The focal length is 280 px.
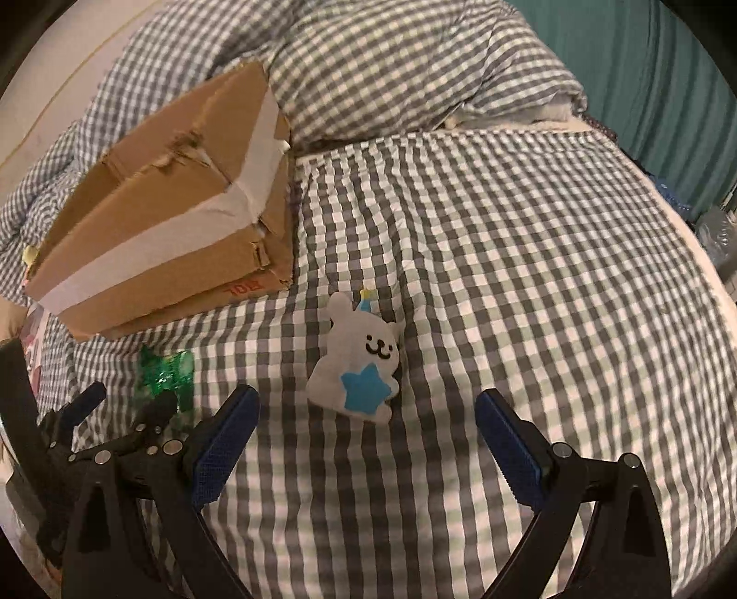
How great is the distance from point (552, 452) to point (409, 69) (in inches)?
13.70

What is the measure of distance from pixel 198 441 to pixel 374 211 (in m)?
0.23

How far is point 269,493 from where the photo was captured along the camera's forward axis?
14.8 centimetres

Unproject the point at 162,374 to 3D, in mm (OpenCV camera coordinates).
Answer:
(-173, 58, 183)

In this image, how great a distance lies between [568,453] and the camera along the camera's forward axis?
0.199 ft

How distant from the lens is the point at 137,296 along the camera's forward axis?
167 millimetres

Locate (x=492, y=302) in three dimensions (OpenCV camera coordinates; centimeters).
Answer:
(8.8, -0.1, 18.9)

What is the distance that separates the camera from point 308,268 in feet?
0.78

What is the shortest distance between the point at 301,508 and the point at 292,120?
0.38 meters

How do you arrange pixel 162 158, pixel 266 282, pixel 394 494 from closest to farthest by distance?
pixel 162 158 < pixel 394 494 < pixel 266 282

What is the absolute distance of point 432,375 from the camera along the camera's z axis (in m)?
0.17

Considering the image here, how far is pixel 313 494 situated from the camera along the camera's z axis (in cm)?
15.0

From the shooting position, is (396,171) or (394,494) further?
(396,171)

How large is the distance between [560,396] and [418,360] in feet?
0.34

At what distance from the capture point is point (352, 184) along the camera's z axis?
27.9 cm

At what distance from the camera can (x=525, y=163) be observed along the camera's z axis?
0.25 meters

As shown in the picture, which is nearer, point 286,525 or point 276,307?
point 286,525

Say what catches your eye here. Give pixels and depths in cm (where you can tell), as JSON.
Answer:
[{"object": "box", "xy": [156, 262]}, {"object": "heaped checked duvet", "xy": [391, 73], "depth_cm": 23.2}, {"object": "white plush bunny", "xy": [356, 360], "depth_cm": 15.7}]
